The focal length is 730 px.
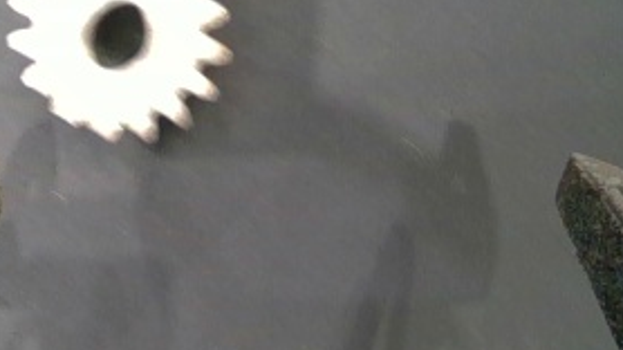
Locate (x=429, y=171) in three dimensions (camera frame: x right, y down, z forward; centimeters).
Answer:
(2.9, -0.1, 19.0)

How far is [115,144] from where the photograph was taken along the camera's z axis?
176 mm

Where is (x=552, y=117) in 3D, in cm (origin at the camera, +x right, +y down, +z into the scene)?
(5.9, -1.4, 19.1)

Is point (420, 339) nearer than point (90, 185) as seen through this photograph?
No

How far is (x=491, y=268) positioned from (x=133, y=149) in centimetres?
9.9

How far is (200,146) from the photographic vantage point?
0.180m

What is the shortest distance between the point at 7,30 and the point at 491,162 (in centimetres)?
12.3

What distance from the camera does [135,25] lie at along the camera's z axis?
15.5cm

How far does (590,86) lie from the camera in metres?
0.191

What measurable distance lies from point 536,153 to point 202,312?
0.095 meters

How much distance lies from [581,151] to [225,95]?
0.299 ft

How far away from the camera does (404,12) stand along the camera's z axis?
0.179 meters

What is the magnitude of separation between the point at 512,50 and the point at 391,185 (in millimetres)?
43

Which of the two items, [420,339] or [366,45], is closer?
[366,45]

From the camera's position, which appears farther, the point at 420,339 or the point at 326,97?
the point at 420,339

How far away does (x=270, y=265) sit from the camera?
190 mm

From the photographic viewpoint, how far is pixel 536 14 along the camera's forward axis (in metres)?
0.184

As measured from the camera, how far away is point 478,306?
202mm

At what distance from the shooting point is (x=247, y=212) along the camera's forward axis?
0.186 m

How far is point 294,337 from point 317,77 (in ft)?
0.229

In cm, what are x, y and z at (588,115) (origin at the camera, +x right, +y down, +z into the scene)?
(6.8, -1.4, 19.3)
